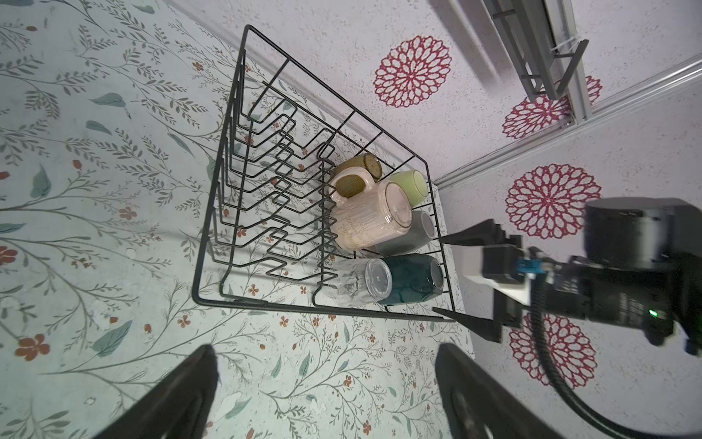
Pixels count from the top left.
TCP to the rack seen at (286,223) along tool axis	12 inches
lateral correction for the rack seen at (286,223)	left
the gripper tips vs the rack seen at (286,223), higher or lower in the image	lower
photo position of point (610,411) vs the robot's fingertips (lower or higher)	lower
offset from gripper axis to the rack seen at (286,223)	3 inches to the left; 4 inches down
